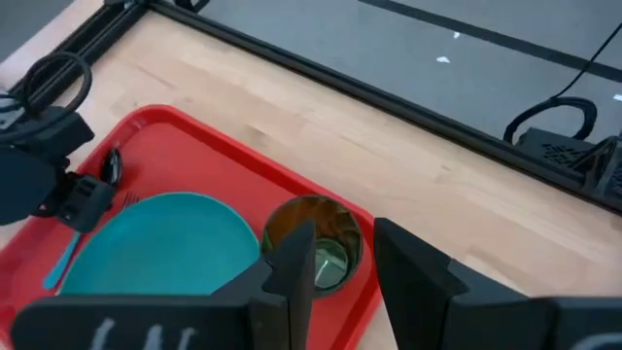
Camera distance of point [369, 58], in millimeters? I'd estimate 1555 mm.
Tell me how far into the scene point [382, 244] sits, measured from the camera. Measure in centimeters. Somewhere near 9.3 cm.
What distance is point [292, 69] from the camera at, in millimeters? Roughly 505 mm from the viewpoint.
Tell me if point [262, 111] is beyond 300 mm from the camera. yes
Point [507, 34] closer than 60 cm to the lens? no
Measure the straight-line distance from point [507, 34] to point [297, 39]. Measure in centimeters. About 103.1 cm.
